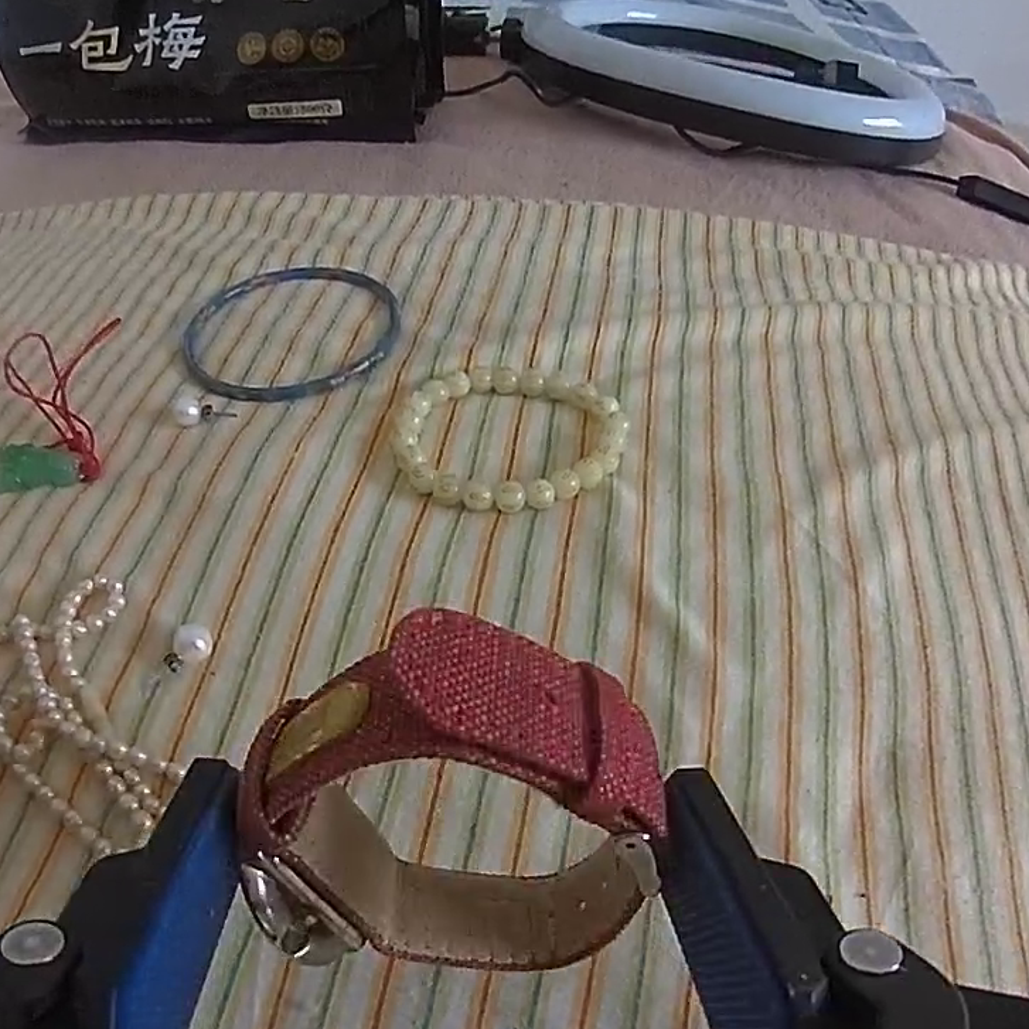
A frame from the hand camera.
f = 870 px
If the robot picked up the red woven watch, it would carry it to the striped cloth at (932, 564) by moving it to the right in the frame.
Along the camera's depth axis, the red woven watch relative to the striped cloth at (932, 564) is closer.
